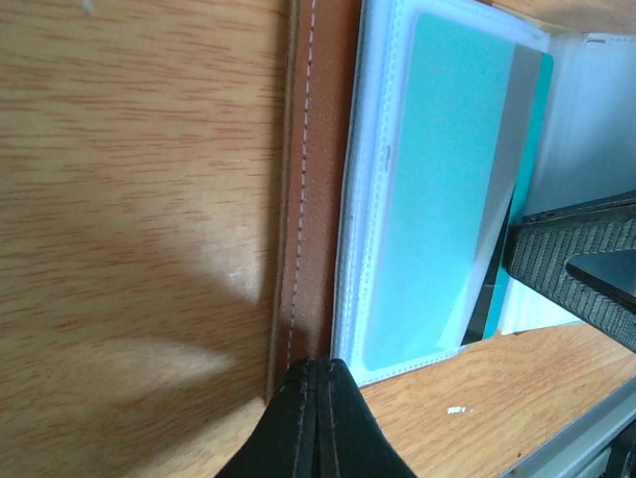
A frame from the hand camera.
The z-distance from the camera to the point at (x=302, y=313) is 9 cm.
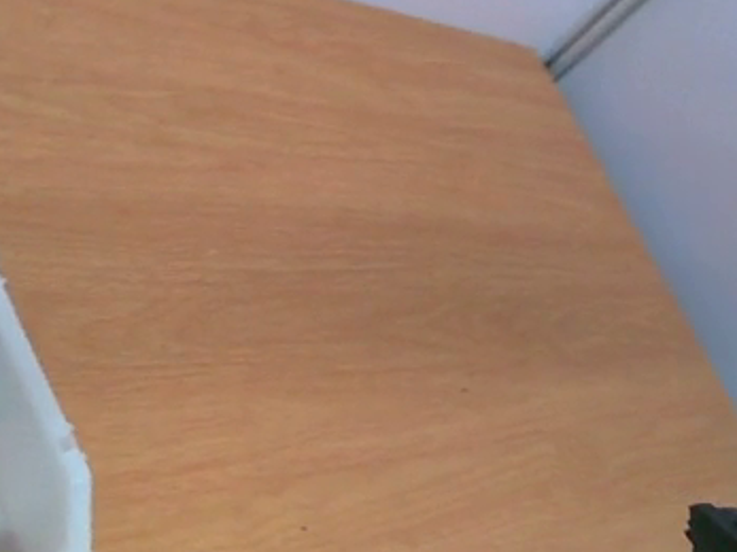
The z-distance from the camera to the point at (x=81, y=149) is 52 cm.
